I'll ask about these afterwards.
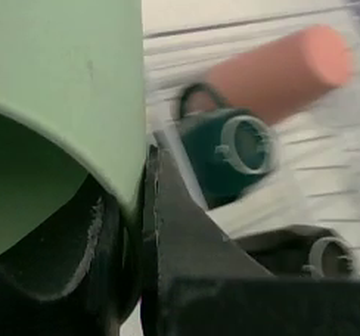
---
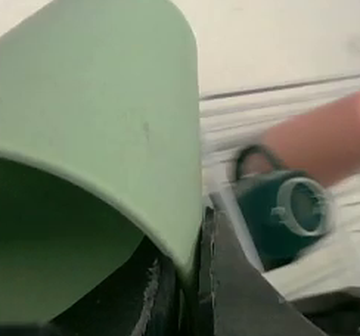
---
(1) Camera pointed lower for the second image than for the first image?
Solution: No.
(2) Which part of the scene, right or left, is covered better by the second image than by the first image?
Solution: Left.
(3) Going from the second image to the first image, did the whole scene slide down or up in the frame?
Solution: Up.
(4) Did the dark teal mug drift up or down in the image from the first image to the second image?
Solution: Down.
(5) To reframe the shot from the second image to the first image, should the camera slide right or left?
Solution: Right.
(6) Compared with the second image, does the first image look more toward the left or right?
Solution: Right.
